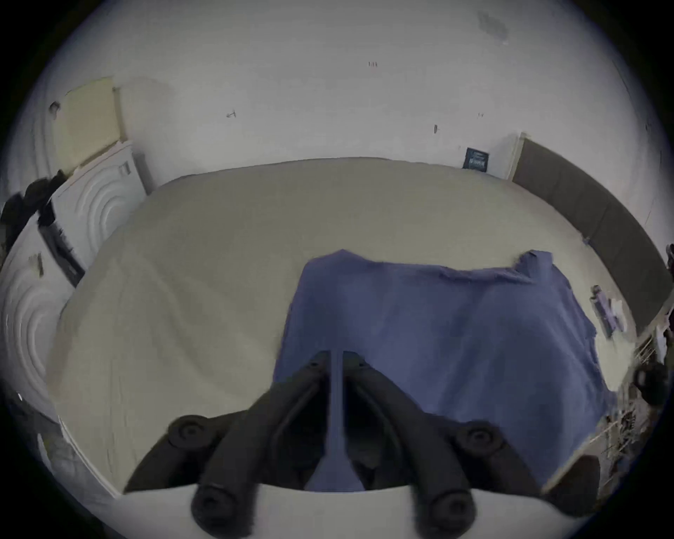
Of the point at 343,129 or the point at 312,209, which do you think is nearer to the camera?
the point at 312,209

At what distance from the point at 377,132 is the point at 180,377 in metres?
1.045

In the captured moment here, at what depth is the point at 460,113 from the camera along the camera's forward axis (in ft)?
2.192

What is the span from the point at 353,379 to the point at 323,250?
0.267 m

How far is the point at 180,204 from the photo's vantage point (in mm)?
509

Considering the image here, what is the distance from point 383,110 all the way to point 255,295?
927mm

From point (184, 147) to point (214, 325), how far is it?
1.046 meters

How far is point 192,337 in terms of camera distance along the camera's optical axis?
0.696 feet

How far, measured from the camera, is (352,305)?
24.8 cm

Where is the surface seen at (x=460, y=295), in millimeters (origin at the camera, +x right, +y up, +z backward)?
(183, -37, -261)

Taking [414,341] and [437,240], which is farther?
[437,240]

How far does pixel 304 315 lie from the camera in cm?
24.1

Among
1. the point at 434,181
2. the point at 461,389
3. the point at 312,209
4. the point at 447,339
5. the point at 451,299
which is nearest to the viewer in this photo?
the point at 461,389

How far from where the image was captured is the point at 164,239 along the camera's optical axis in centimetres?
36.9

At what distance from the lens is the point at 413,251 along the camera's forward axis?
0.334 metres

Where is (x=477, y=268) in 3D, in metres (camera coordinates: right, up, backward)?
(0.255, 0.003, -0.306)

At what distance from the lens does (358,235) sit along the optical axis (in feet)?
1.186

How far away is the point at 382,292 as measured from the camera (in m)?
0.262

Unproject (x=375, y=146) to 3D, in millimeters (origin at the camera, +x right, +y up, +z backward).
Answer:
(179, 584, -816)

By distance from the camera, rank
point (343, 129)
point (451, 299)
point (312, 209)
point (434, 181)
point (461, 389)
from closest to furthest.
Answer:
1. point (461, 389)
2. point (451, 299)
3. point (312, 209)
4. point (434, 181)
5. point (343, 129)

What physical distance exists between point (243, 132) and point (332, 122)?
414mm

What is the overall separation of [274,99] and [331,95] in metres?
0.246
